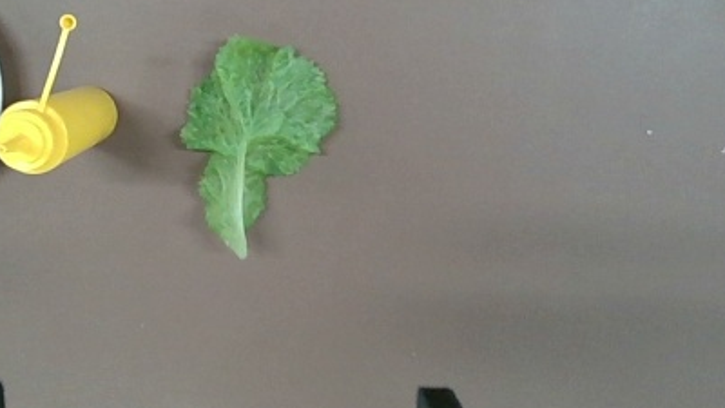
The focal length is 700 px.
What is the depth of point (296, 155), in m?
0.575
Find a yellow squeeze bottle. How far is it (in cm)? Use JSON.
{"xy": [38, 135], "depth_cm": 43.4}
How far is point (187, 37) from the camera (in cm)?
57.5
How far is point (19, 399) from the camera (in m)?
0.630
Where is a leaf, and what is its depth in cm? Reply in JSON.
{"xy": [261, 113], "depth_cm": 56.0}
